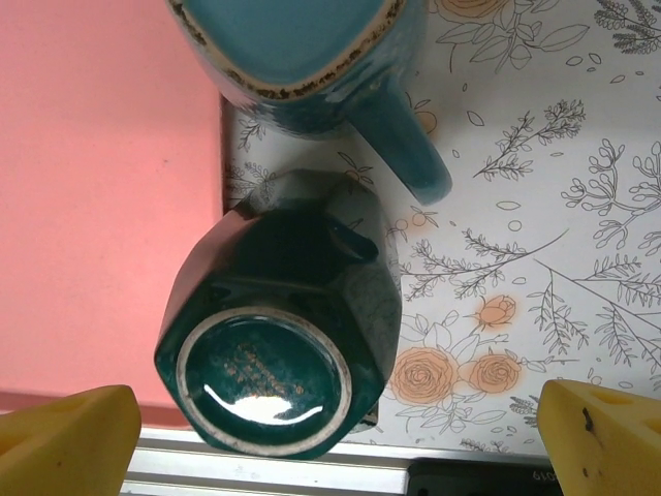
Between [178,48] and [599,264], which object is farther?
[599,264]

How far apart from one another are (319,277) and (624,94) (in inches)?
6.73

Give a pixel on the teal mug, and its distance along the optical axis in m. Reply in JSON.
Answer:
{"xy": [310, 52], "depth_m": 0.086}

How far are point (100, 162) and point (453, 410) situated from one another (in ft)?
0.775

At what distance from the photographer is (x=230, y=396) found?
0.107 meters

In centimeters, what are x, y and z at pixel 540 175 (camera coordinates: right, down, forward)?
(9.9, -3.5, 19.2)

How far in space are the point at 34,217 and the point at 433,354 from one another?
0.228 m

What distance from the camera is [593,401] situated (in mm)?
77

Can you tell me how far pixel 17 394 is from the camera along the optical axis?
24.8cm

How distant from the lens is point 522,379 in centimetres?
22.8

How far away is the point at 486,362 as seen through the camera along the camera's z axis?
22.6 centimetres

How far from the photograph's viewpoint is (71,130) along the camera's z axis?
0.195m

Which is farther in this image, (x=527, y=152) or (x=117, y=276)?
(x=117, y=276)

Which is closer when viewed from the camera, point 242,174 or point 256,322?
point 256,322

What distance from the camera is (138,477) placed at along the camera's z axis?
27.0 centimetres

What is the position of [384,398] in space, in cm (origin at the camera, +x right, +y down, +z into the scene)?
(3.0, 8.9, 23.8)

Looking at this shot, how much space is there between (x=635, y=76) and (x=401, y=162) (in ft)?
0.440

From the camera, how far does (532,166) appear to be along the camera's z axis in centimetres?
19.1
